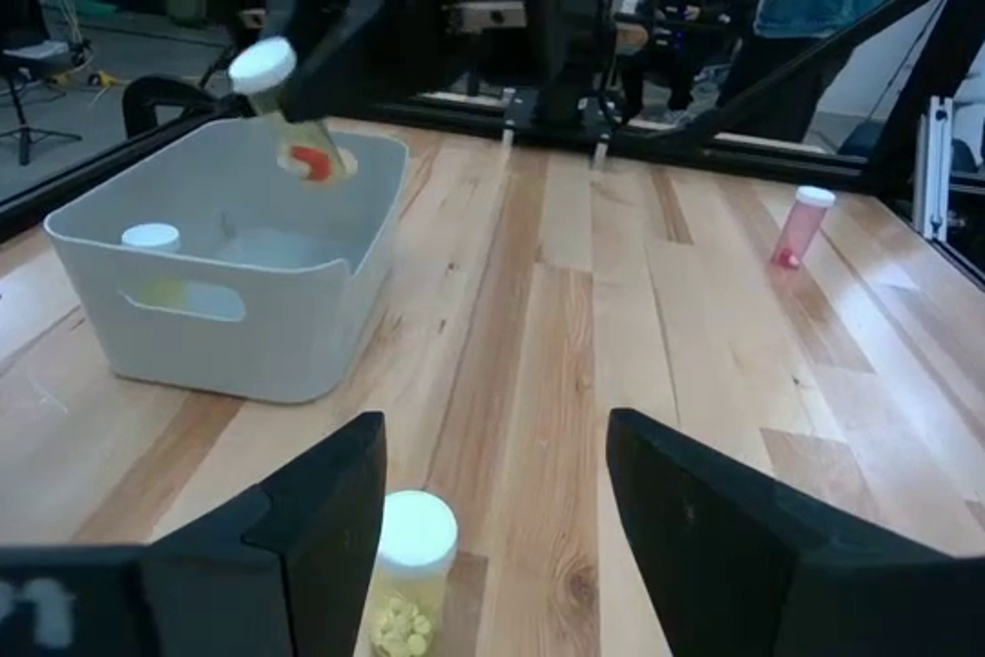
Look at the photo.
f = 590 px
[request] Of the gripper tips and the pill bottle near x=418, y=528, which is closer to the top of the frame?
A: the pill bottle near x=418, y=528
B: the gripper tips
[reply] B
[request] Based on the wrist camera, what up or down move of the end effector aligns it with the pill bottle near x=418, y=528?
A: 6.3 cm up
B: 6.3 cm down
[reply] B
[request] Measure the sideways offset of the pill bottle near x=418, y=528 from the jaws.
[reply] 2.0 cm left
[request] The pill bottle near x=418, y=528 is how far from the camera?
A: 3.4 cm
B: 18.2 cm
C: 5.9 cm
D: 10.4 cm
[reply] B
